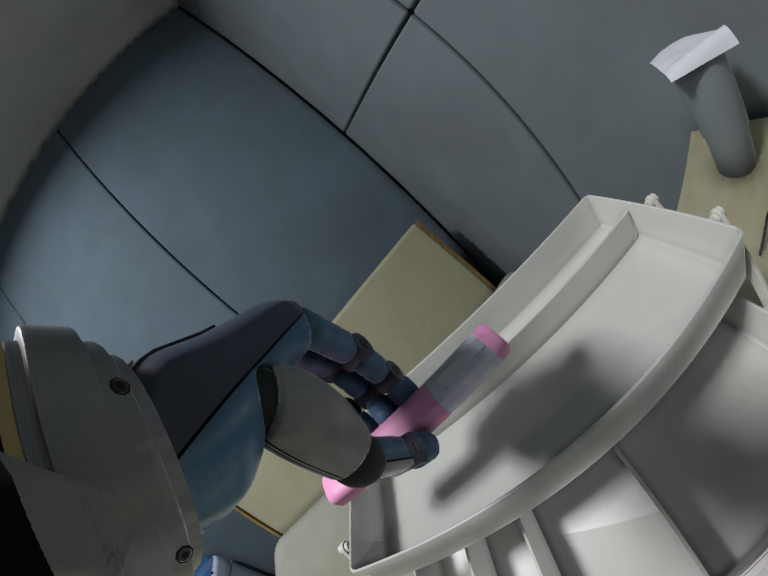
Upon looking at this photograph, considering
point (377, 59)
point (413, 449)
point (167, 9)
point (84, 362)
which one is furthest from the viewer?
point (167, 9)

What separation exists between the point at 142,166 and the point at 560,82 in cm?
150.3

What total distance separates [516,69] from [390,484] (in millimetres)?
712

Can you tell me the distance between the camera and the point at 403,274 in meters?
1.19

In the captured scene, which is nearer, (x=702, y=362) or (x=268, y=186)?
(x=702, y=362)

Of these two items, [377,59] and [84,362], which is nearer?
[84,362]

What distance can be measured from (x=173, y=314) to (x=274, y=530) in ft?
3.39

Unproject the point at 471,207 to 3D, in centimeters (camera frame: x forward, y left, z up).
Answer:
(113.6, -32.3, 29.8)

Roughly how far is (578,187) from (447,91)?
1.337 feet

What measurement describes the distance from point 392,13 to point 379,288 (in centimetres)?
89.0

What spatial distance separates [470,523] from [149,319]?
1.45m

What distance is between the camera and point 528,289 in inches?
8.33

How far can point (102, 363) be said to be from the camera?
40 mm

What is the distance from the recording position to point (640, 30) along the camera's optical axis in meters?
0.26

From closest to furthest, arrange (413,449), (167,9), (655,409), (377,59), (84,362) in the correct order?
(84,362) < (413,449) < (655,409) < (377,59) < (167,9)

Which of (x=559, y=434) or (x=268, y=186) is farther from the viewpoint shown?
(x=268, y=186)

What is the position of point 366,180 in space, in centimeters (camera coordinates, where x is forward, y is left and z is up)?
(134.6, 7.6, 46.7)

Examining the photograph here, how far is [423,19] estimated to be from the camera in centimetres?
53.2

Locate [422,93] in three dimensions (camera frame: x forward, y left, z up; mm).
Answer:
(771, -106, 535)

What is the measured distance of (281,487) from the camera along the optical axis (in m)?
1.09

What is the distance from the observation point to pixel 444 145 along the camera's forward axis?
0.92 meters

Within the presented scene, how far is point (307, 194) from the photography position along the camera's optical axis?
1.28 m

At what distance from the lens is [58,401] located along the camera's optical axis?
25mm
